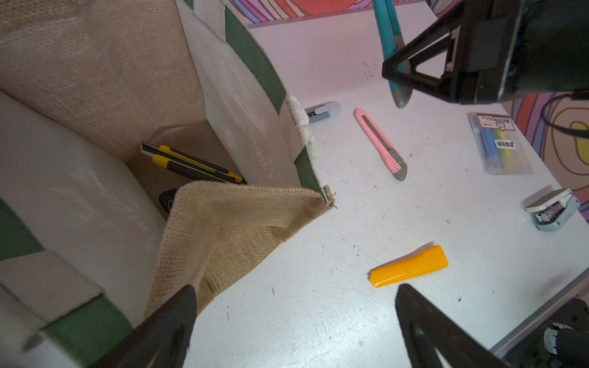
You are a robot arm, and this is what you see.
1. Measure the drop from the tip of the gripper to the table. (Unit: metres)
0.236 m.
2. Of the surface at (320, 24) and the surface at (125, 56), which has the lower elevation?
The surface at (320, 24).
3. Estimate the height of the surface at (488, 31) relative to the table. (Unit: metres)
0.264 m.
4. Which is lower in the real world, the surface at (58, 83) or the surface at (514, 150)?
The surface at (514, 150).
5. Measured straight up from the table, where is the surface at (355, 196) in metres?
0.000 m.
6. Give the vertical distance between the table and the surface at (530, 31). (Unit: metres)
0.271 m.
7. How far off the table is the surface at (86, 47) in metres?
0.187 m.
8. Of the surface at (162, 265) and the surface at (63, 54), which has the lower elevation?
The surface at (63, 54).
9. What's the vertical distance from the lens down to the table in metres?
0.341 m.
